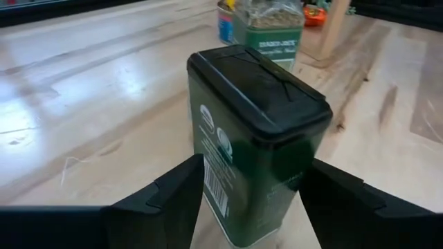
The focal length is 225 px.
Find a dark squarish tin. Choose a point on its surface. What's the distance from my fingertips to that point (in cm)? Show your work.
Where the fingertips would meet: pixel (244, 166), depth ≈ 11.0 cm
Dark squarish tin: pixel (256, 131), depth ≈ 6.4 cm
Forward = object depth − fingertip depth = 6.4 − 11.0 = -4.6 cm
Right of the fingertips ≈ -0.1 cm
Down from the fingertips ≈ -1.8 cm
Distance = √(forward² + right² + down²) = √((-4.6)² + (-0.1)² + (-1.8)²) = 4.9 cm
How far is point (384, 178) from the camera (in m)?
0.150
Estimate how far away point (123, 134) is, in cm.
16.9
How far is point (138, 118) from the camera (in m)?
0.185
